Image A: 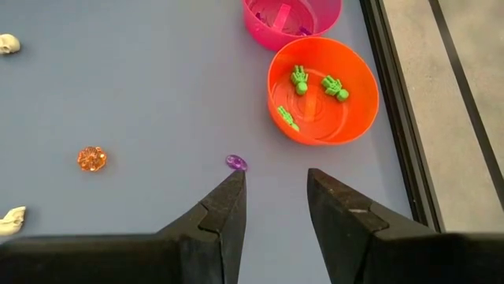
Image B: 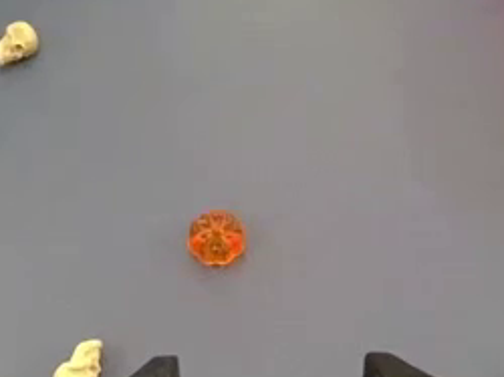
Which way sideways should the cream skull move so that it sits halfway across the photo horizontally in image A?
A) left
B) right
B) right
